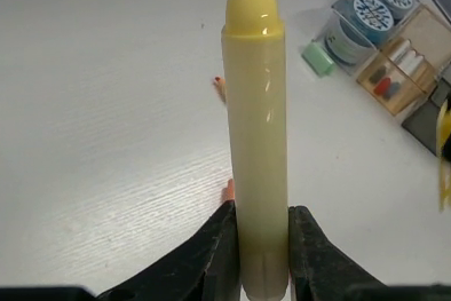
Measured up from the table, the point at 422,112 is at 36 mm.
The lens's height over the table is 396 mm.
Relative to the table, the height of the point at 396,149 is 0 mm.
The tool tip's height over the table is 267 mm.
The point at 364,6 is 73 mm above the table.
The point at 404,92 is 28 mm above the table.
